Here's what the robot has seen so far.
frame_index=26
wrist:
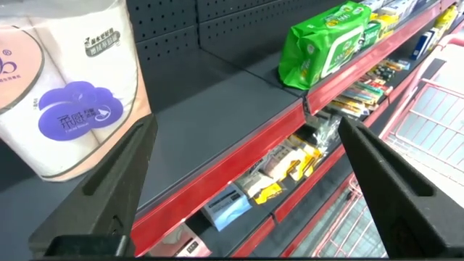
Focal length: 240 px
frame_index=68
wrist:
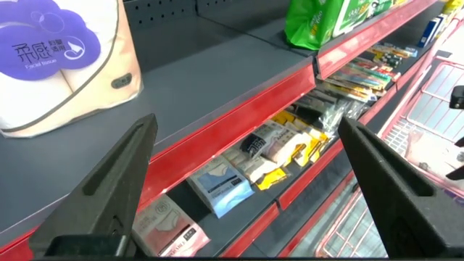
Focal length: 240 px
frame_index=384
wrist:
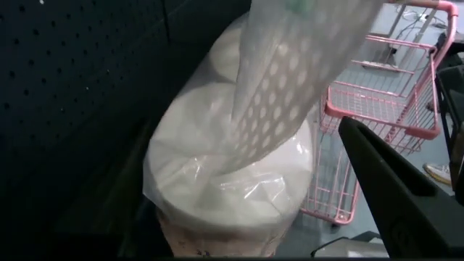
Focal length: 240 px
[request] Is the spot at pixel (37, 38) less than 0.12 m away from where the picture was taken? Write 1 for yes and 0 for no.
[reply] 0
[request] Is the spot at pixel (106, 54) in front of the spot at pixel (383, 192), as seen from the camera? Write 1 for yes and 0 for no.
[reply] 0
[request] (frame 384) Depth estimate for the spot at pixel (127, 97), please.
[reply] The spot at pixel (127, 97) sits about 0.401 m away.
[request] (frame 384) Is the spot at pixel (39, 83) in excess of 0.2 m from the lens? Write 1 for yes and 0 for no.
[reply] 1
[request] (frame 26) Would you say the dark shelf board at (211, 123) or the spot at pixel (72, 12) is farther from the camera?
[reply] The dark shelf board at (211, 123) is further away.
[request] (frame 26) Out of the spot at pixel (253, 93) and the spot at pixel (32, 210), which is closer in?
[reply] The spot at pixel (32, 210) sits closer.
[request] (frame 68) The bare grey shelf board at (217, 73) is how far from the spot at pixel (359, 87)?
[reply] Around 0.843 m, point to point.
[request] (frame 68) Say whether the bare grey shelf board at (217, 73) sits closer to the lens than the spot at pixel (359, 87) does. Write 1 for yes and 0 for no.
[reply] 1
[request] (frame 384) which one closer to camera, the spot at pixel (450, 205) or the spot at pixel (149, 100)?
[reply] The spot at pixel (450, 205) sits closer.
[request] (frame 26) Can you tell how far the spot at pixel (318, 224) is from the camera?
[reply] 1.138 m.
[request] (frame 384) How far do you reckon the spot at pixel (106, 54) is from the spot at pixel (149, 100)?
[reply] About 0.096 m apart.
